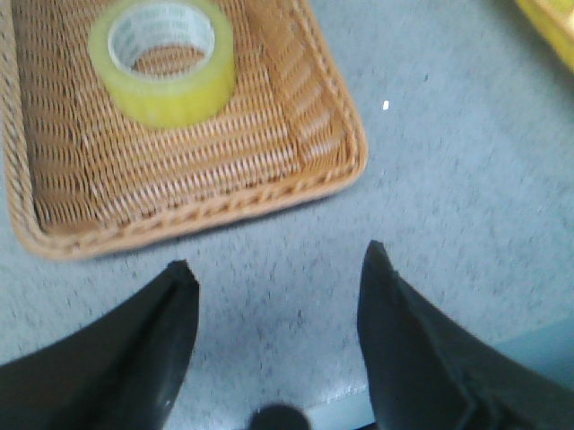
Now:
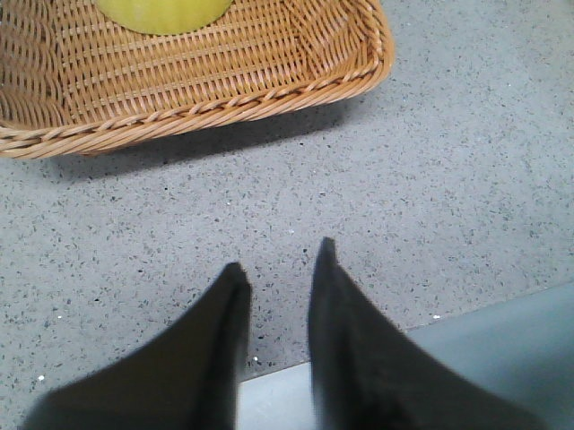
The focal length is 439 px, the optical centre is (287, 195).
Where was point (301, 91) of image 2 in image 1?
[293, 191]
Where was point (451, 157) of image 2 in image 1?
[424, 225]
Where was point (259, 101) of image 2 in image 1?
[257, 200]
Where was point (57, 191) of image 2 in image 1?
[87, 269]
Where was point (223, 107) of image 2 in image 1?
[228, 207]
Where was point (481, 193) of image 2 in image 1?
[450, 257]
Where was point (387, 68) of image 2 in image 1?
[362, 166]
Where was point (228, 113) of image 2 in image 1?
[232, 212]
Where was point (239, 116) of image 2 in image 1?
[240, 213]
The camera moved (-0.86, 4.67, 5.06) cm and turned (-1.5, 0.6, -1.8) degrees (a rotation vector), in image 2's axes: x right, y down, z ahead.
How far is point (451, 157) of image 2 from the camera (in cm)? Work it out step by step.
Same point in image 1: (424, 225)
Lens distortion: small
With the camera's turn undone = (424, 225) rotated by (1.5, -0.6, 1.8) degrees = (418, 218)
Parallax in y = 218 − 157 = 61 px
Pixels from centre = 218 − 195 = 23 px
Depth = (focal length × move down − pixels from centre × move ahead) / parallax = (439 × 4.67 − 23 × 5.06) / 61 = (2050.13 − 116.38) / 61 = 1933.75 / 61 = 31.7 cm
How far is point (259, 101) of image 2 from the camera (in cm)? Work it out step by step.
Same point in image 1: (257, 200)
Lens distortion: small
With the camera's turn undone = (257, 200) rotated by (1.5, -0.6, 1.8) degrees = (252, 187)
Parallax in y = 187 − 101 = 86 px
Pixels from centre = 187 − 195 = -8 px
Depth = (focal length × move down − pixels from centre × move ahead) / parallax = (439 × 4.67 − (-8) × 5.06) / 86 = (2050.13 − (-40.48)) / 86 = 2090.61 / 86 = 24.3 cm
